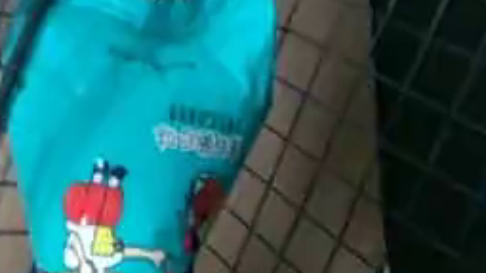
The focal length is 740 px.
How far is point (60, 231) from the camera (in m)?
0.119
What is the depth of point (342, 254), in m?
0.858
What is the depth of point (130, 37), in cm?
13.6
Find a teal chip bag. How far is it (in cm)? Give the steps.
Pixel: (140, 107)
Edge pixels: (10, 121), (224, 197)
Apparent size = sqrt((224 - 10)^2 + (197 - 121)^2) = 227 px
True size: about 4.0 cm
Depth = focal length * true size / apparent size = 740 * 4.0 / 227 = 13.0 cm
